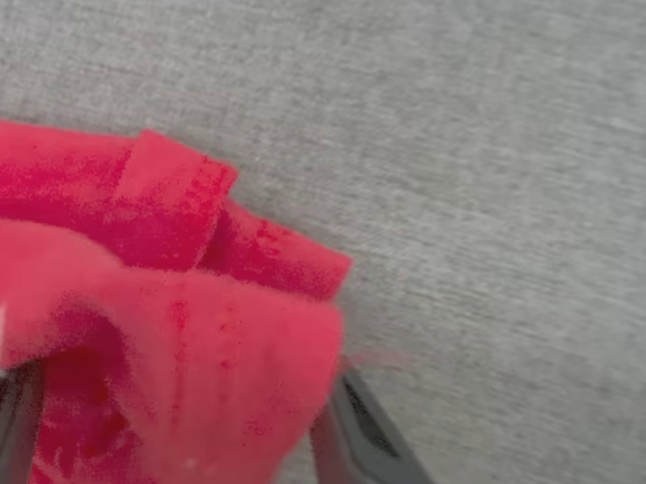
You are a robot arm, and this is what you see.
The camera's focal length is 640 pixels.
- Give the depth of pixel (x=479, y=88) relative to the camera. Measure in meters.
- Approx. 0.145 meters.
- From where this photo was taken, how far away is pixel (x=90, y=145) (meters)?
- Approx. 0.122 meters.
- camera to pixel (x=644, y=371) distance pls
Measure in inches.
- Approx. 5.6 inches.
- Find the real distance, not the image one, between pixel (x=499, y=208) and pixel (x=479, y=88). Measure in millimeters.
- Approx. 25 millimeters.
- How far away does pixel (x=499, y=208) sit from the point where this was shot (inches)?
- Approx. 5.6 inches.
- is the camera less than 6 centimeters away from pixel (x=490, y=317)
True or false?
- False.
